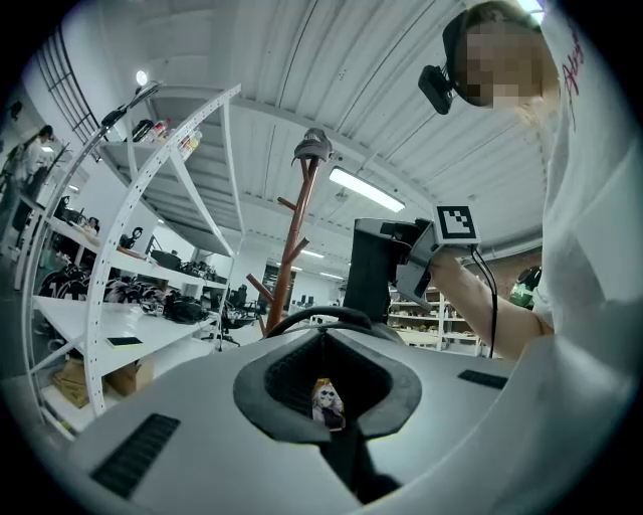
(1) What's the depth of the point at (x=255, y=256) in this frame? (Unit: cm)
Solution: Approximately 511.1 centimetres.
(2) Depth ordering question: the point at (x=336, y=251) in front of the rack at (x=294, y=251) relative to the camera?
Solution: No.
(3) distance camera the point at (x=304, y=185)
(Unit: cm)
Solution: Approximately 47.7 centimetres.
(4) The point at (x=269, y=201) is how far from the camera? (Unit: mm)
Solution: Approximately 3131 millimetres.
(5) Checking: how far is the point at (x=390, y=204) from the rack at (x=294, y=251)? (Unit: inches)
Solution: Approximately 83.0 inches.
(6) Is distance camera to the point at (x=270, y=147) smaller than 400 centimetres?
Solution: Yes.
